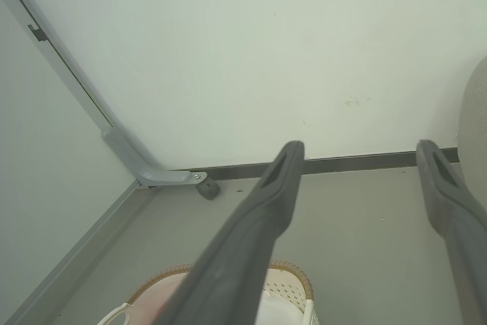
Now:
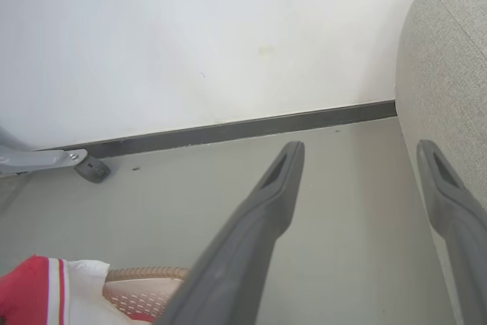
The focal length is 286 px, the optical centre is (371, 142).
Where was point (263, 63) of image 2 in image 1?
[350, 113]
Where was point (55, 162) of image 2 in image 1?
[183, 180]
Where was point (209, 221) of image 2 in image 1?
[295, 237]
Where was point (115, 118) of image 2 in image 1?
[233, 150]
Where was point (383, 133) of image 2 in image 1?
hidden
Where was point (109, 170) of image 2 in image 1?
[219, 190]
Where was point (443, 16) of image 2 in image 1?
out of view
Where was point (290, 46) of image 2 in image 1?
[373, 101]
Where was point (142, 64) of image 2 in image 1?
[262, 111]
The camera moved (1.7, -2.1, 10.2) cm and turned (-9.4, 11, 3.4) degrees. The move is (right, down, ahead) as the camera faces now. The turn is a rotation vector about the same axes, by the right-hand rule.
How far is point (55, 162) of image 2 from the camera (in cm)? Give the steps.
In image 1: (183, 180)
Lens distortion: too large to triangulate
Depth by eye ≈ 55.6 cm
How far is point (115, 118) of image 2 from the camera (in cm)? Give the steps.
In image 1: (233, 150)
Lens distortion: too large to triangulate
Depth by eye ≈ 56.4 cm
